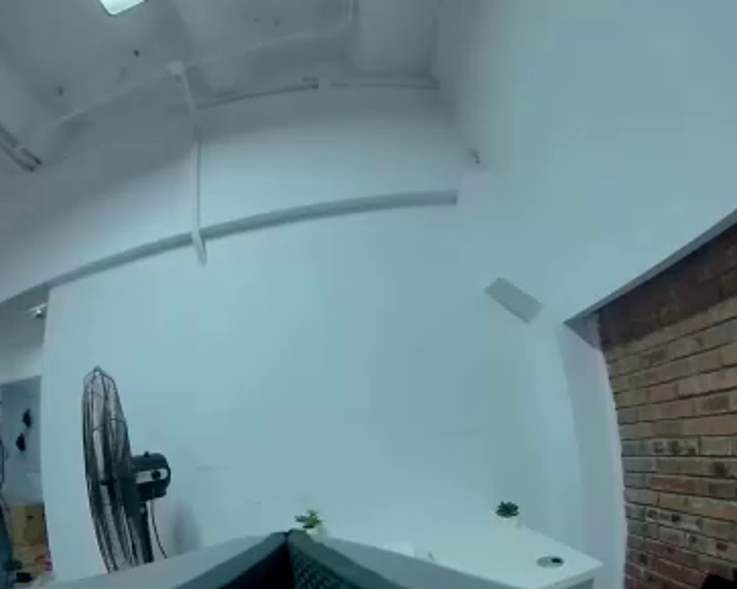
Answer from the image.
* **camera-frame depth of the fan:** 58.6 centimetres
